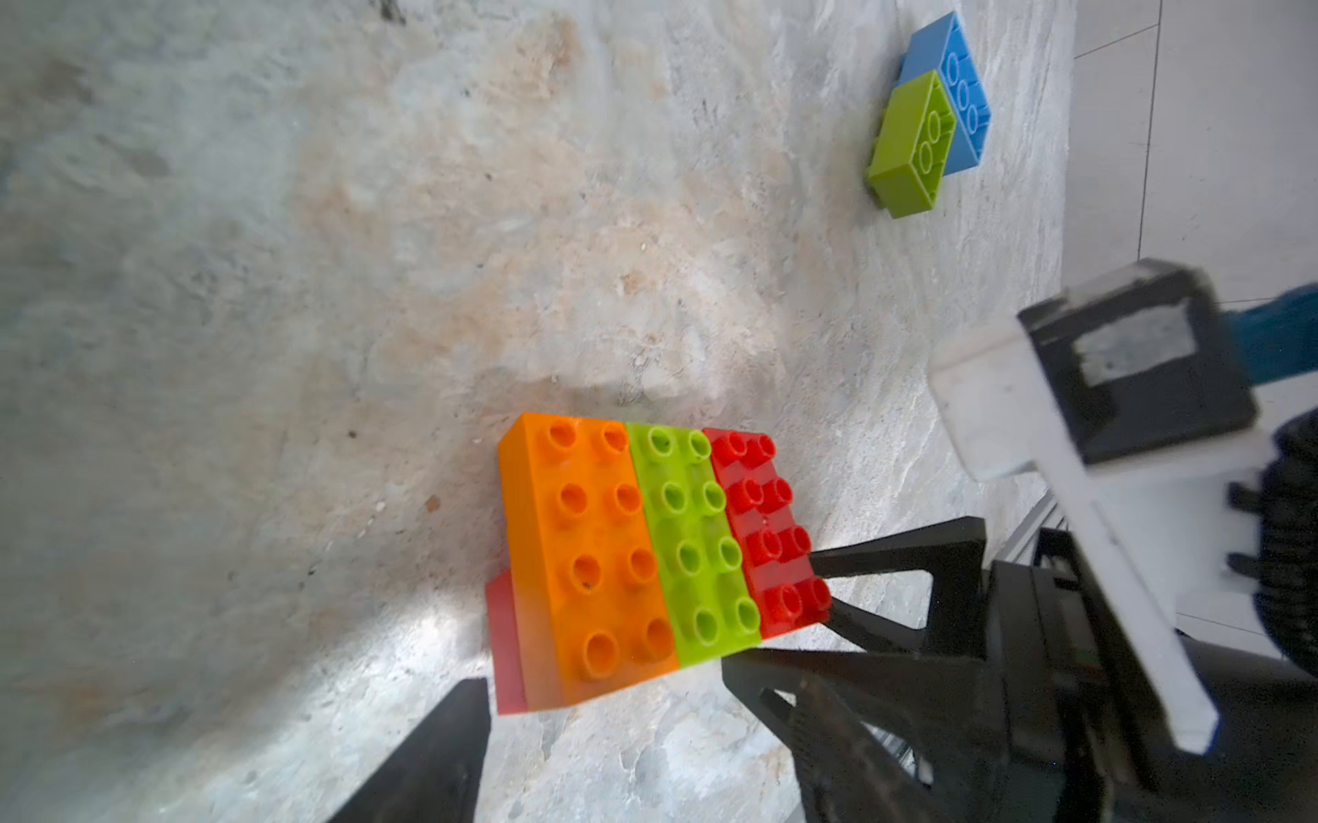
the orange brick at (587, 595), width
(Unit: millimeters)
33 millimeters wide.

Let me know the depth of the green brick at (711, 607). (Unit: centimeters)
It's 12.1 centimeters away.

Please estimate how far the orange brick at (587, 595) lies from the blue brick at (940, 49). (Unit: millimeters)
The distance is about 274 millimeters.

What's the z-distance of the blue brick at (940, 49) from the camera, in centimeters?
About 21.4 centimeters.

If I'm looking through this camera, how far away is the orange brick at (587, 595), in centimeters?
Around 10.1 centimeters.

